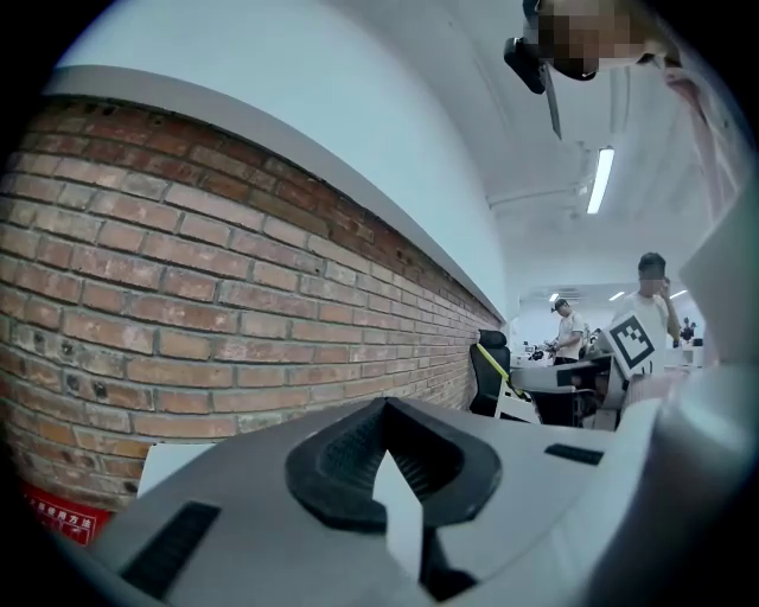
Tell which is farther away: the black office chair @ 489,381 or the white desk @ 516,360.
white desk
